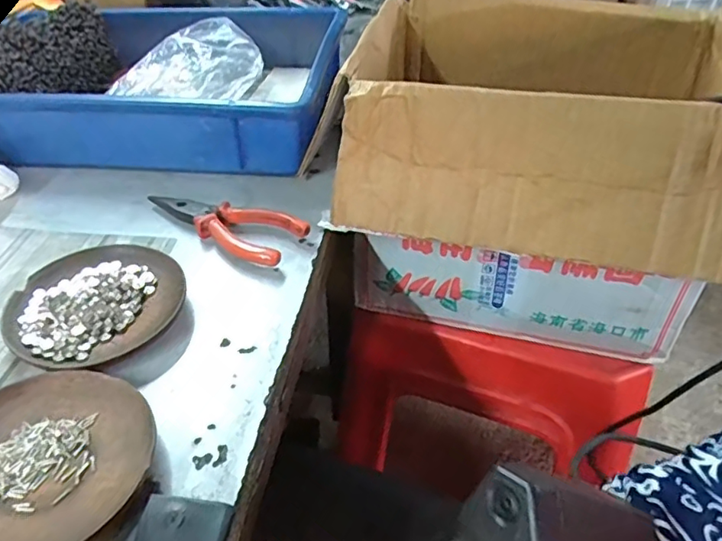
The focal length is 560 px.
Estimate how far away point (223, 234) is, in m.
0.439
